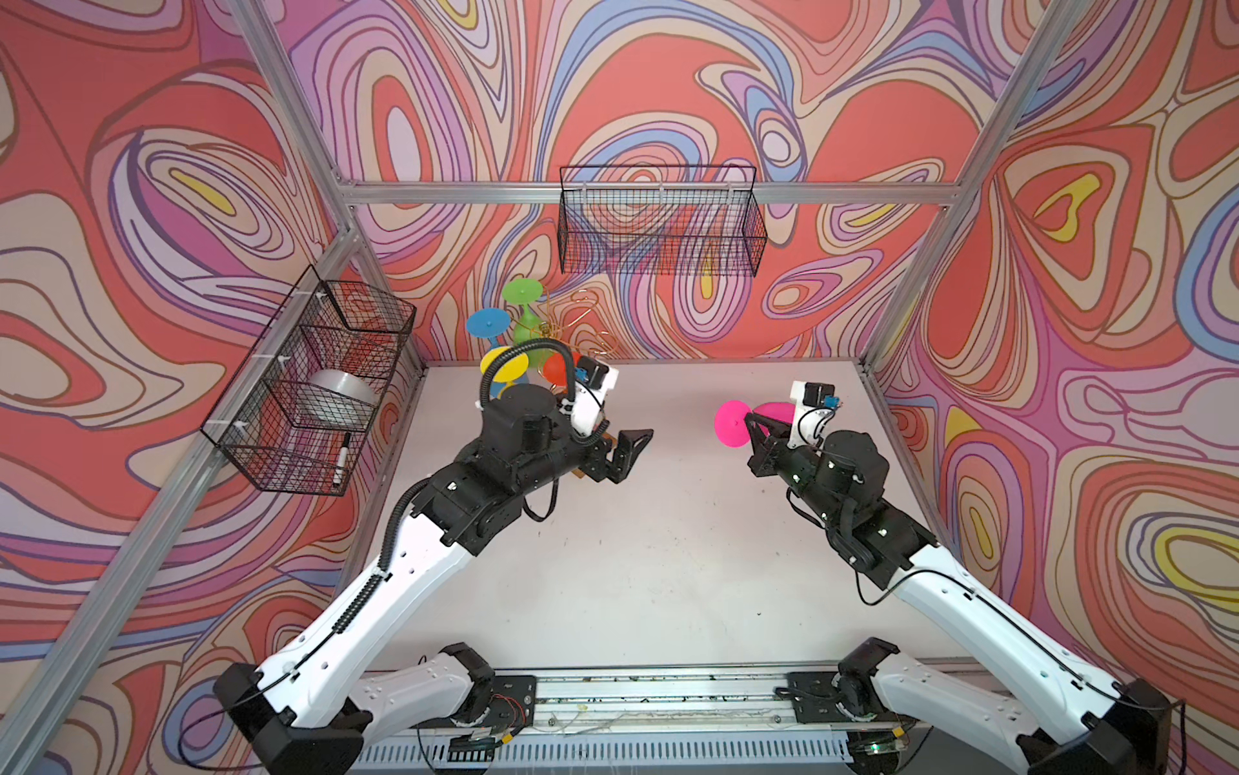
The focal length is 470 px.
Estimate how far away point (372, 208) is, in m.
0.957
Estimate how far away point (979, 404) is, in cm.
89.1
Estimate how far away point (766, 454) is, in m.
0.634
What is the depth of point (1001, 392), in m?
0.838
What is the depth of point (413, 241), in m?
1.013
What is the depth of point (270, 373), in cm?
69.6
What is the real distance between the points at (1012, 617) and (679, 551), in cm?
52.7
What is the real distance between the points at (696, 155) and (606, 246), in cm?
25.8
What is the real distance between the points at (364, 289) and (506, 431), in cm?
56.7
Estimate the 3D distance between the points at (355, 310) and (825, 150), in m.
0.990
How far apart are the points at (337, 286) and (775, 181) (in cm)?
84.6
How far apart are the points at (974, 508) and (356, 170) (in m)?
1.348
